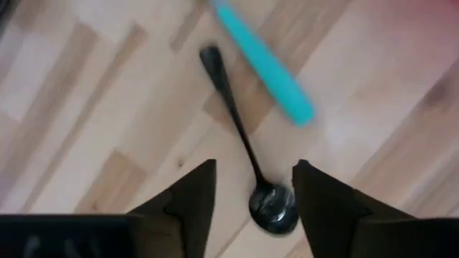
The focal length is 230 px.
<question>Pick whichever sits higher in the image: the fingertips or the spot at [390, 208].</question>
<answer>The fingertips</answer>
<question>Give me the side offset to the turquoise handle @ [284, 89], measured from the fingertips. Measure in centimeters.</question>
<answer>Right: 2.9 cm</answer>
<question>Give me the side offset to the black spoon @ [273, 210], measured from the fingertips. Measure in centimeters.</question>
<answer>Right: 2.5 cm</answer>
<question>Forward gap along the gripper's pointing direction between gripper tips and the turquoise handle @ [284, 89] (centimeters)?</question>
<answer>Approximately 7.4 cm</answer>
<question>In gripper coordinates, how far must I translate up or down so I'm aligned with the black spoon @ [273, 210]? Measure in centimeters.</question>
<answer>Down: 7.1 cm</answer>
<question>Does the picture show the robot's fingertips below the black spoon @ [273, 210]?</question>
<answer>No</answer>
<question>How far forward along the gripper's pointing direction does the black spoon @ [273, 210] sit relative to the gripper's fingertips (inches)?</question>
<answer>Approximately 2.3 in</answer>
